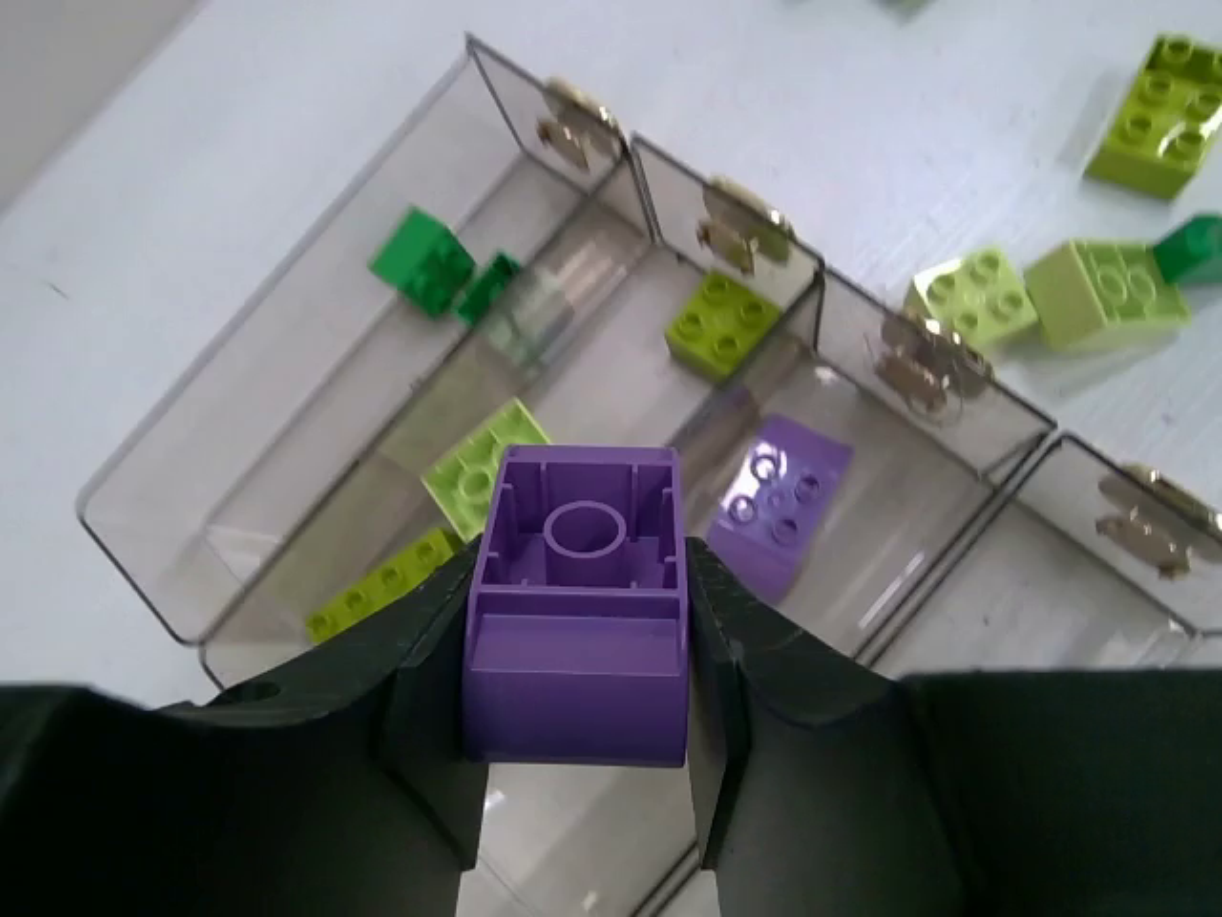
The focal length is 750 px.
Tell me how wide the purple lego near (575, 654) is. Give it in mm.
32mm
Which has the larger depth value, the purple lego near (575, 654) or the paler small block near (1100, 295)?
The paler small block
